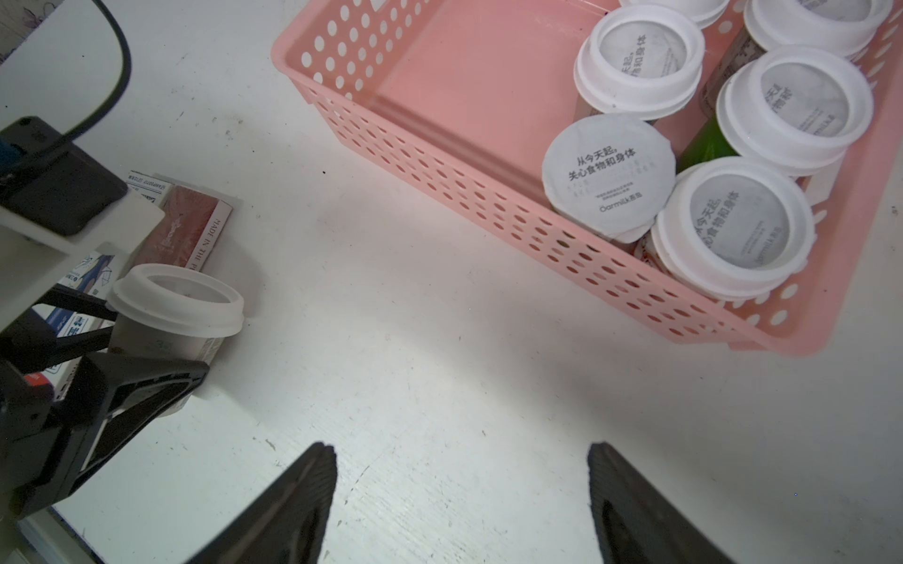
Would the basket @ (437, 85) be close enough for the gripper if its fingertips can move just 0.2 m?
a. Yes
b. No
b. No
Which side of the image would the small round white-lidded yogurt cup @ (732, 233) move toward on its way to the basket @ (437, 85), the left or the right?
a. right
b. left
b. left
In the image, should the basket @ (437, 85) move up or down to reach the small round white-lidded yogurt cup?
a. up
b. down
b. down
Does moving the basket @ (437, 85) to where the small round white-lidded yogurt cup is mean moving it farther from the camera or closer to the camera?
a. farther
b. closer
b. closer
